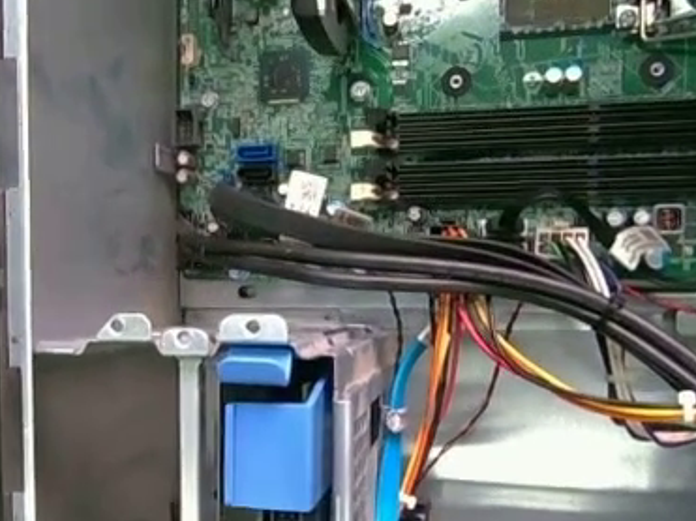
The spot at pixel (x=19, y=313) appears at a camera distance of 18 centimeters.
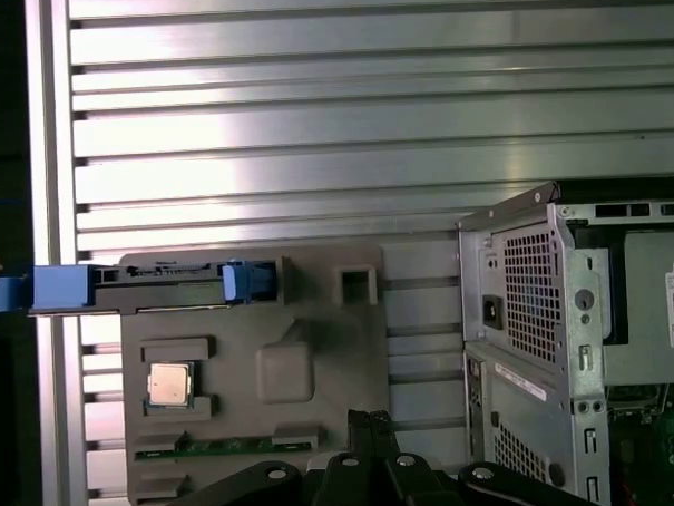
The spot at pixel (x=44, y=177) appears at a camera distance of 37 centimeters.
